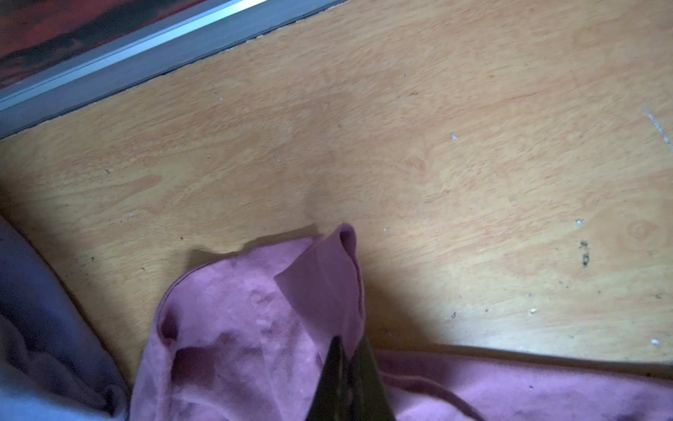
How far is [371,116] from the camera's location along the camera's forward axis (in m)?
0.15

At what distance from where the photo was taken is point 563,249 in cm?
13.5

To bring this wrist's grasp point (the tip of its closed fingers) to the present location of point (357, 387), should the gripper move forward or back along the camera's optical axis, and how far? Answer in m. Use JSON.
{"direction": "back", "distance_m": 0.029}

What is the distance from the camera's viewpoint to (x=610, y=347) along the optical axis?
5.19 inches

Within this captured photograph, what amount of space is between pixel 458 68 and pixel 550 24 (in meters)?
0.06

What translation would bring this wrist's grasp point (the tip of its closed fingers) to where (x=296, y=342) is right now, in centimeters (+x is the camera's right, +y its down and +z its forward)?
(-2.9, 2.6, 5.1)

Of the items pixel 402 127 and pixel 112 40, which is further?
pixel 112 40

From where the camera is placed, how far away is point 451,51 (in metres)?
0.14

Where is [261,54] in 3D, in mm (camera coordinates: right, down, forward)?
(-54, -99, 158)

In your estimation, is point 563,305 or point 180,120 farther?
point 180,120

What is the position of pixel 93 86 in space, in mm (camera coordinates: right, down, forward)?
(-183, -86, 173)

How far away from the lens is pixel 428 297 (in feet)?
0.47

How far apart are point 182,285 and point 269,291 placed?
5.9cm

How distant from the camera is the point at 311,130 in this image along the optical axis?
153 mm

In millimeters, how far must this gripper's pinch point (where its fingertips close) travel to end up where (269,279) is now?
74

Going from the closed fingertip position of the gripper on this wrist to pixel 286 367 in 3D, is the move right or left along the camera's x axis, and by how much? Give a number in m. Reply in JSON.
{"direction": "left", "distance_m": 0.035}

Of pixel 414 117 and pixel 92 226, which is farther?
pixel 92 226

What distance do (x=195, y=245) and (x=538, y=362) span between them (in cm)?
22.4

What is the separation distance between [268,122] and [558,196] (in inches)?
7.12

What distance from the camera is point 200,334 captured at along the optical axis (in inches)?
6.14

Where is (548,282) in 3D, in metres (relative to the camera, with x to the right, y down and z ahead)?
(0.119, 0.038, 0.136)

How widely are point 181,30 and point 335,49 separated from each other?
0.365 feet

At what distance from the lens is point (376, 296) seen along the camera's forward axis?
14.6 centimetres

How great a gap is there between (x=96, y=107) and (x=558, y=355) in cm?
34.2

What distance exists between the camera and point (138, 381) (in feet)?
0.51
